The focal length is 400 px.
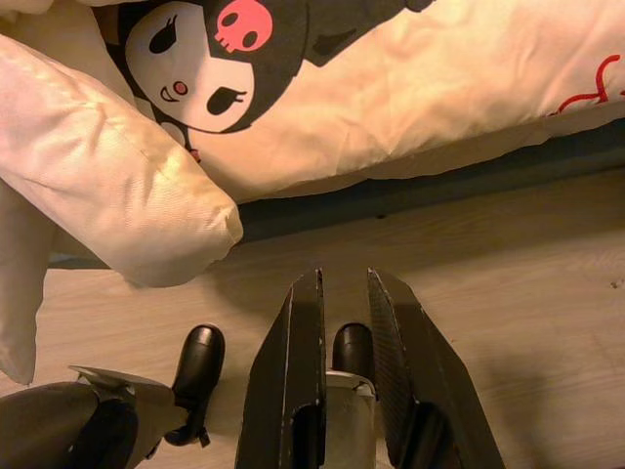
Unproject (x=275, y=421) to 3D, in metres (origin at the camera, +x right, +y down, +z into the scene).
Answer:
(-0.007, 0.030, 0.065)

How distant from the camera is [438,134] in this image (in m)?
0.278

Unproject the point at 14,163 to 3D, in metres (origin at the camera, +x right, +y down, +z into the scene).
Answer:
(-0.131, -0.031, 0.166)

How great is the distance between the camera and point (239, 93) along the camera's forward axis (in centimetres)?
27.9

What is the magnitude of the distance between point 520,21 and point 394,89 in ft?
0.285

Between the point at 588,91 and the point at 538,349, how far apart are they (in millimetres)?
553

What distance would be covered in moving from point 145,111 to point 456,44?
0.220 meters

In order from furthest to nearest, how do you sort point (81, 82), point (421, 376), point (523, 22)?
point (523, 22), point (81, 82), point (421, 376)

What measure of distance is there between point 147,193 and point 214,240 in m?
0.035

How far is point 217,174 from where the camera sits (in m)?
0.292

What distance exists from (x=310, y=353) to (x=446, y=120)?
238 millimetres

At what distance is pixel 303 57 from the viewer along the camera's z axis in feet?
0.906

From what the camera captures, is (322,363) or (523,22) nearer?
(322,363)

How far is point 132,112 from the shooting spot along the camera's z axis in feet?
0.574

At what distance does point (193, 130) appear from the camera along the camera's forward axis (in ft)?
0.924

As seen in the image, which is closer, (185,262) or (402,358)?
(402,358)

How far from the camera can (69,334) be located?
0.722 m

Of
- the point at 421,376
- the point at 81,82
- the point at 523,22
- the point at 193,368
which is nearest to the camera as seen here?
the point at 421,376

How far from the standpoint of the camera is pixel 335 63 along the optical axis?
27.4 centimetres

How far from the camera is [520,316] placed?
692mm

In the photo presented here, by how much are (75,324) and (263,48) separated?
67.4 centimetres

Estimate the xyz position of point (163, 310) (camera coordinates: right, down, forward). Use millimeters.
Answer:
(-284, 135, 715)

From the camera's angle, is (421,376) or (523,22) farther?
(523,22)
